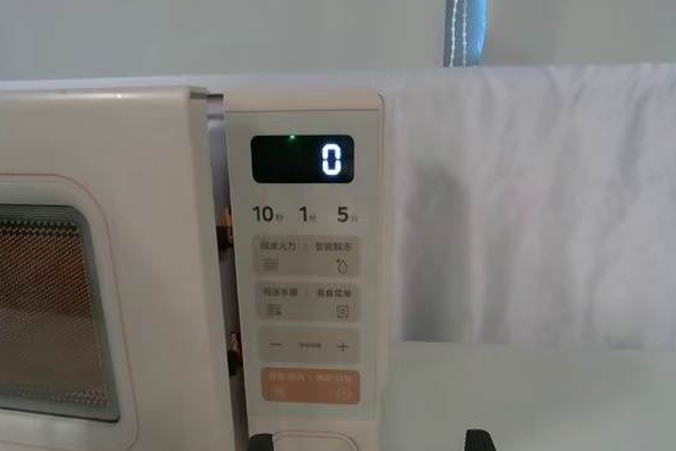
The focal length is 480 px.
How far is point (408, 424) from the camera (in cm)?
39.9
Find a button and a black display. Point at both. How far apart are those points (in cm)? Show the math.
Button: pixel (300, 449), depth: about 30.2 cm
Black display: pixel (282, 158), depth: about 24.7 cm
Difference in the image plane: about 16.8 cm
Depth difference = 30.2 - 24.7 = 5.5 cm
Distance = sqrt(difference in the image plane^2 + depth difference^2) = sqrt(16.8^2 + 5.5^2) = 17.7 cm
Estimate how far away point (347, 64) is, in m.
0.754
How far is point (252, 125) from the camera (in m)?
0.242
